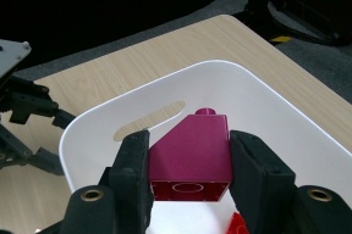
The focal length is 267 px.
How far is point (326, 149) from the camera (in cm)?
20.6
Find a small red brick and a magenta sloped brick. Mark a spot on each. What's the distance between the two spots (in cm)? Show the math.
Small red brick: at (237, 232), depth ~ 27.8 cm
Magenta sloped brick: at (191, 155), depth ~ 10.0 cm
Difference across the image ~ 11.6 cm
Depth difference = 27.8 - 10.0 = 17.8 cm
Straight-line distance = sqrt(difference across the image**2 + depth difference**2) = sqrt(11.6**2 + 17.8**2) = 21.2 cm
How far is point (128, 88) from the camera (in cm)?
44.0
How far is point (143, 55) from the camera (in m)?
0.49
